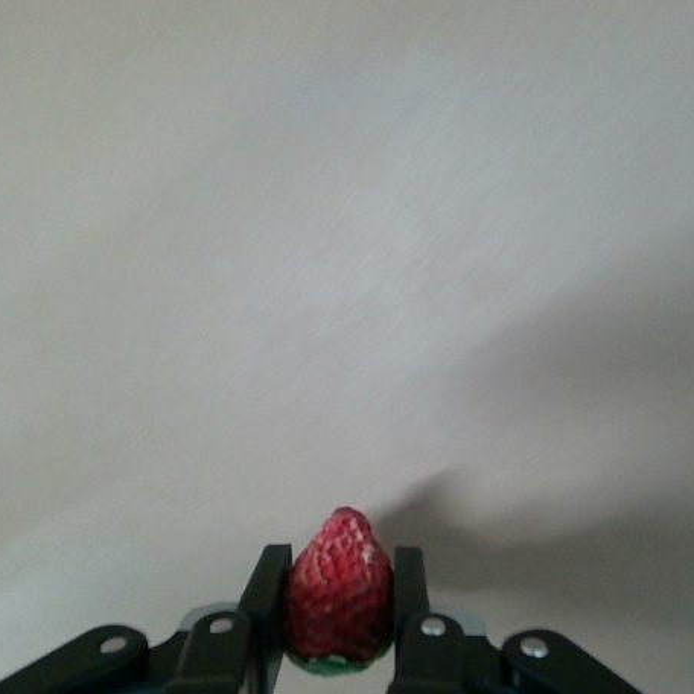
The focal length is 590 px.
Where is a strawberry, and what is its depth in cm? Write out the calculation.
Position in the image: (338, 604)
Edge pixels: (338, 509), (338, 673)
Size in the image = 673 - 509 = 164 px
Physical size: about 3.6 cm
Distance from the camera = focal length * physical size / size in the image = 590 * 3.6 / 164 = 13.0 cm
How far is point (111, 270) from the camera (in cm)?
20.0
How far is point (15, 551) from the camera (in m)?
0.231
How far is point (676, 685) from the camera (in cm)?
15.8
